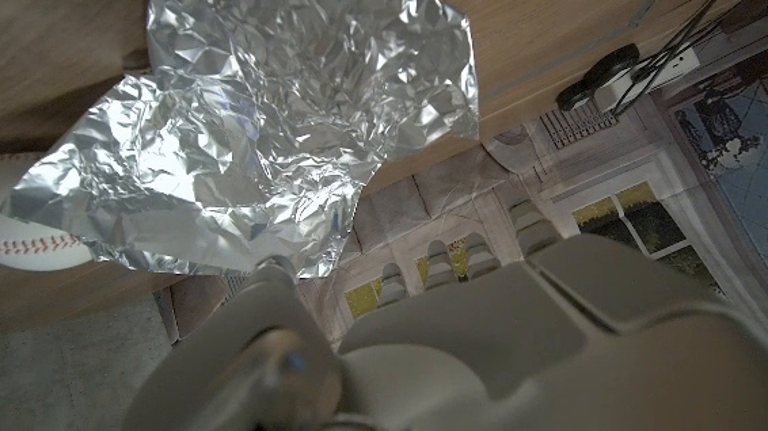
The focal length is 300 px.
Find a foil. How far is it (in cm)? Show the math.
Location: (282, 110)
Endpoints: (79, 119), (478, 119)
Apparent size = 478 - 79 = 399 px
Physical size ≈ 21.4 cm
Distance from the camera = focal length * physical size / apparent size = 300 * 21.4 / 399 = 16.1 cm
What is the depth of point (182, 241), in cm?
20.6
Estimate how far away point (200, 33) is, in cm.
14.5
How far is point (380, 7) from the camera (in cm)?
11.6
